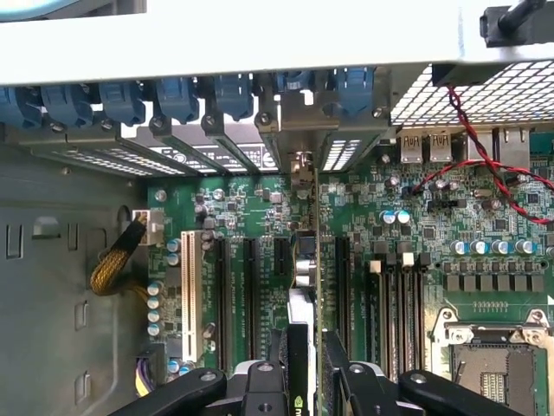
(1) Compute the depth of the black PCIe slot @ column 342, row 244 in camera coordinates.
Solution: 22.3 centimeters
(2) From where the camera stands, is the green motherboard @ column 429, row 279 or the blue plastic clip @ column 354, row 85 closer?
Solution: The blue plastic clip
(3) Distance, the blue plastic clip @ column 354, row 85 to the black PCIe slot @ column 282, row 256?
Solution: 14.0 centimeters
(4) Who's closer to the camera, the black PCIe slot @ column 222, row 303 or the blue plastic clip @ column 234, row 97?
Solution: The blue plastic clip
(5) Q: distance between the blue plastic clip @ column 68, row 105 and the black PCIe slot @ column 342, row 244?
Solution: 16.7 centimeters
